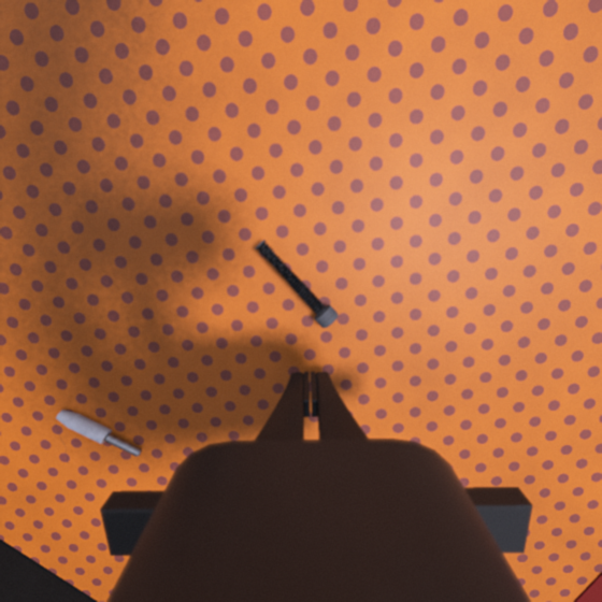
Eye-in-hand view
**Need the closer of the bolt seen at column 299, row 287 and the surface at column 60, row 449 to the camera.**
The bolt seen at column 299, row 287 sits closer.

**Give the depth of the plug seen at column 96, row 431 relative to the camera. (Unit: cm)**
The camera is 15.1cm from the plug seen at column 96, row 431.

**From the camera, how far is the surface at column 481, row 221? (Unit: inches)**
It's roughly 5.2in from the lens.

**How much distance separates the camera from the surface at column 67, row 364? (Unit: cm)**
Somewhere near 15.1cm.

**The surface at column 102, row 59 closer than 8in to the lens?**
yes

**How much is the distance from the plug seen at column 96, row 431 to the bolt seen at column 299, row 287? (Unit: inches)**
Roughly 4.7in in a straight line.

